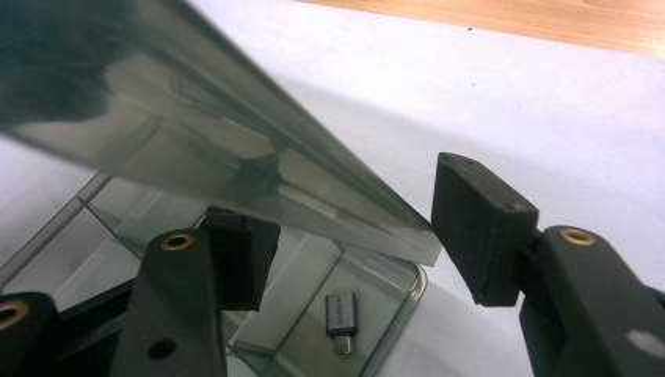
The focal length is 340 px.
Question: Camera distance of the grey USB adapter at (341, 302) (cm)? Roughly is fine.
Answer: 16 centimeters

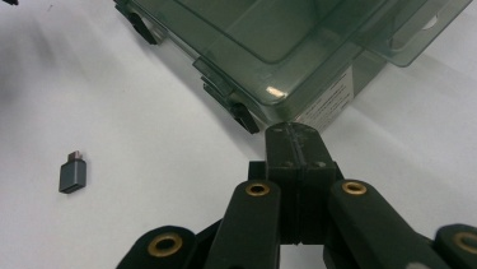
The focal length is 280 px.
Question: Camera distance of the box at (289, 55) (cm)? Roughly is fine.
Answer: 10 centimeters

